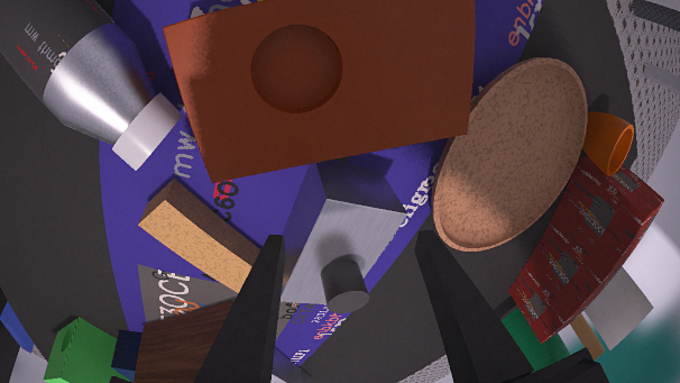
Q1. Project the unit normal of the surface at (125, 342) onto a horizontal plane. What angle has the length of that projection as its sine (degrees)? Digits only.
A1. 90

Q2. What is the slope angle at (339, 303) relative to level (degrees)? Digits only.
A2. 0

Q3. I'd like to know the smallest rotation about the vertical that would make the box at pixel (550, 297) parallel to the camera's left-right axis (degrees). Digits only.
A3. 90

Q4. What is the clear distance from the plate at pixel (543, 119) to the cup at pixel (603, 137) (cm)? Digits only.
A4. 0.7

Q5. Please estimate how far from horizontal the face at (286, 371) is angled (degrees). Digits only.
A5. 90

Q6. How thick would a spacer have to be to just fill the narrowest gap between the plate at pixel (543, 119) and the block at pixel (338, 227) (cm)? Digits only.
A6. 2.8

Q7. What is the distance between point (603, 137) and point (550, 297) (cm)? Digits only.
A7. 19.0

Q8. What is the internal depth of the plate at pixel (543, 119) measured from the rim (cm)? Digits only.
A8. 1.1

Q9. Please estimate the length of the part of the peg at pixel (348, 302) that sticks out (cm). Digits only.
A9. 1.9

